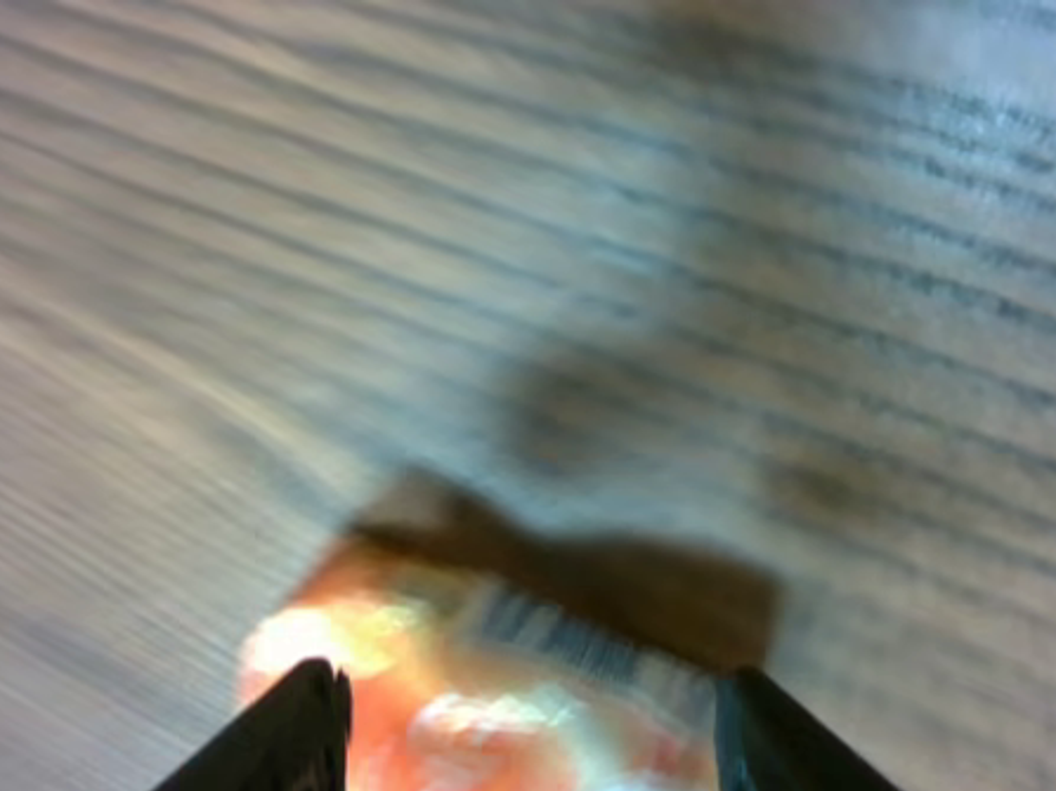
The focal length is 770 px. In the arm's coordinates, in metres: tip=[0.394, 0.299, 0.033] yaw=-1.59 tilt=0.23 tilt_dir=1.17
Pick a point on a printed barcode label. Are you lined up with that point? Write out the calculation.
Printed barcode label: pixel (513, 624)
Going straight down, the gripper lands at: (593, 568)
Error right in the image ≈ -0.012 m
Error up in the image ≈ -0.007 m
Image right, in the arm's axes = (cos(yaw), sin(yaw)) = (cos(-1.59), sin(-1.59)) = (-0.019, -1.000)
Image up, in the arm's axes = (-sin(yaw), cos(yaw)) = (1.000, -0.019)
Move = error right · image right + error up · image up = -0.012 · (-0.019, -1.000) + (-0.007) · (1.000, -0.019) = (-0.007, 0.012) m
Target = tip + move = (0.394, 0.299) + (-0.007, 0.012) = (0.387, 0.311) m
Distance to move = √((-0.007)² + 0.012²) = 0.014 m
Lined up (within 0.02 m)? 0.014 < 0.02, so yes
